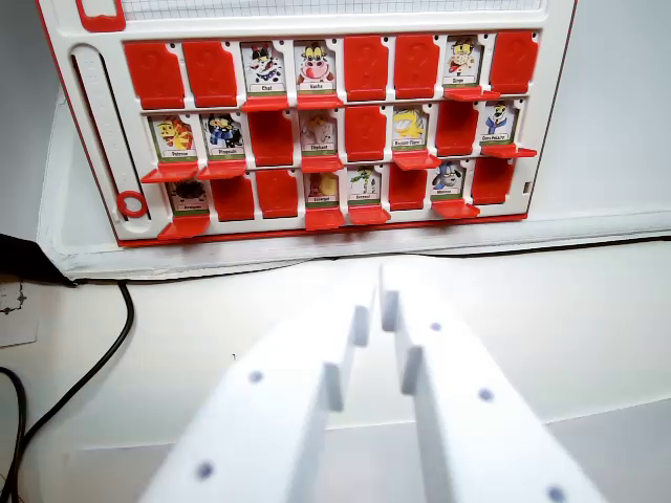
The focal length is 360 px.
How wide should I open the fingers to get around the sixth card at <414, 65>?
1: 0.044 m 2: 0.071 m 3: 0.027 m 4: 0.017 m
3
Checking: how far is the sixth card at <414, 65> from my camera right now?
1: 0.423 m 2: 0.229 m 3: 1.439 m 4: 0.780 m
2
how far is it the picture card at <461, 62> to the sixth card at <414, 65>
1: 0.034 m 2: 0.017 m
1
